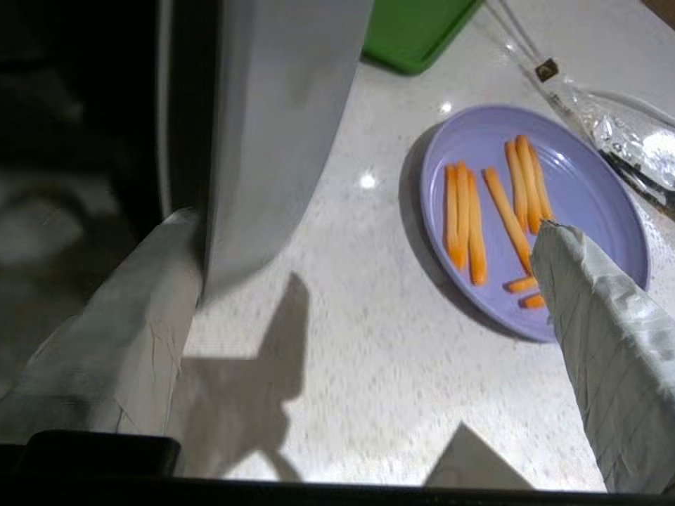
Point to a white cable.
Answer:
(656, 114)

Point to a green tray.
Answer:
(418, 31)

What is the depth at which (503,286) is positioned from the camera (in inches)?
12.04

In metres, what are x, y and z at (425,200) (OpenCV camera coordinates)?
(0.057, -0.034, 0.293)

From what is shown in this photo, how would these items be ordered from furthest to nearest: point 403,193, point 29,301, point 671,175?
point 671,175
point 403,193
point 29,301

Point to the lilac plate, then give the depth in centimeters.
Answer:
[579, 202], 37.6 centimeters

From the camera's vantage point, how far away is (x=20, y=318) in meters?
0.217

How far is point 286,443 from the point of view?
227 millimetres

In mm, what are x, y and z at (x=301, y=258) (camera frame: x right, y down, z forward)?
(-21, 3, 268)

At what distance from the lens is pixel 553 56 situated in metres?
0.431

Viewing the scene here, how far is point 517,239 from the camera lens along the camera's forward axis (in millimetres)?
329

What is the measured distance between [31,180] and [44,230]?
3.0 centimetres

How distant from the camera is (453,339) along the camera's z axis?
279 millimetres

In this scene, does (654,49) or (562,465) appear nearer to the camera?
(562,465)

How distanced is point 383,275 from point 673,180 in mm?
344

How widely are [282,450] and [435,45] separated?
32.9cm

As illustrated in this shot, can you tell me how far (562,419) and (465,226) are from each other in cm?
14.2

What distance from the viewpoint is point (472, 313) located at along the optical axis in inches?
11.41

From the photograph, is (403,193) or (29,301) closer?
(29,301)

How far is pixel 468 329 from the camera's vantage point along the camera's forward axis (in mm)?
285
